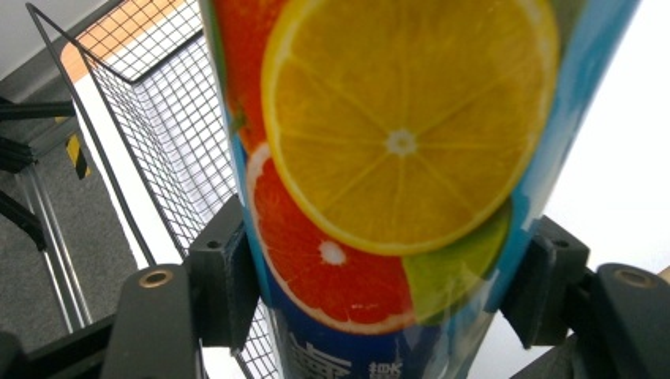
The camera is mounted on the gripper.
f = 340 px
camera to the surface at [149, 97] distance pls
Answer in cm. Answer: Roughly 38.1 cm from the viewpoint.
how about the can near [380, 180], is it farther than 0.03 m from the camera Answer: Yep.
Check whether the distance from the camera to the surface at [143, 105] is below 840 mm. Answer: Yep.
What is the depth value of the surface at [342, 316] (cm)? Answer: 6.5 cm from the camera.
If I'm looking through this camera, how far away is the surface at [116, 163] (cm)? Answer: About 36.5 cm from the camera.
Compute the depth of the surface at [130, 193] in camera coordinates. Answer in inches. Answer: Somewhere near 13.8 in.
